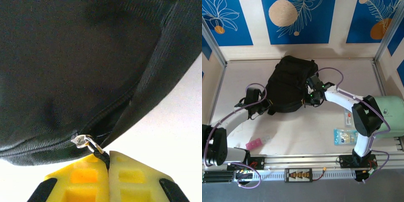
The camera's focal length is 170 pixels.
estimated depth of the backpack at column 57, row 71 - 16.2 cm.
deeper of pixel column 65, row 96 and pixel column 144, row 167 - Pixel column 65, row 96.
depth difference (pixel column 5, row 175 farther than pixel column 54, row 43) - 14.7 cm.
